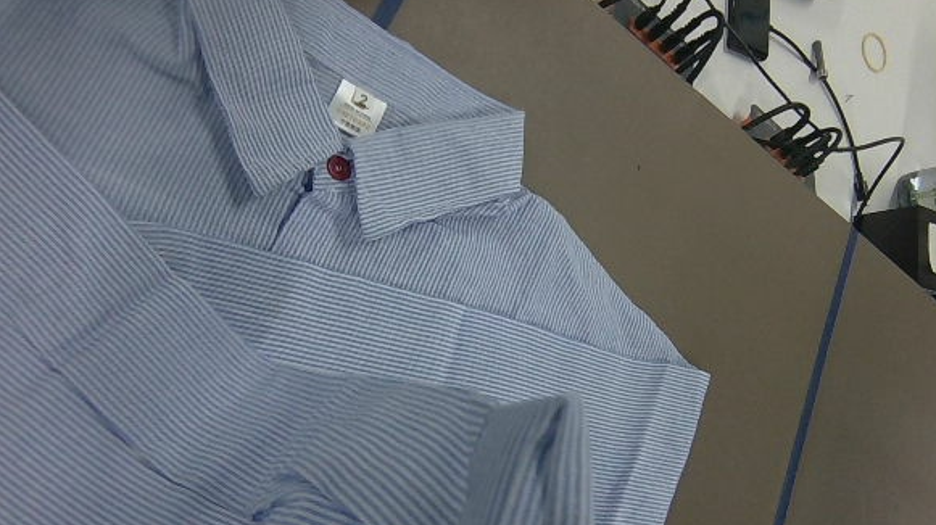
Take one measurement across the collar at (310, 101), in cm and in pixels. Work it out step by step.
True size ≈ 15.3 cm
Opposite edges: (196, 26), (467, 205)
Size in pixels = sqrt((467 - 196)^2 + (205 - 26)^2) = 325 px
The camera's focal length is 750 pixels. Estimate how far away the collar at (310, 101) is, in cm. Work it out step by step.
Distance from the camera = focal length * true size / size in pixels = 750 * 15.3 / 325 = 35.3 cm
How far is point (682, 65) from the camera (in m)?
0.55
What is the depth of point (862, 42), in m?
0.82
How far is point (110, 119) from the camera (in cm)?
31.8
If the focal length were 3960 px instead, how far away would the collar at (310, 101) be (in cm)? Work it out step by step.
Distance from the camera = focal length * true size / size in pixels = 3960 * 15.3 / 325 = 186.4 cm
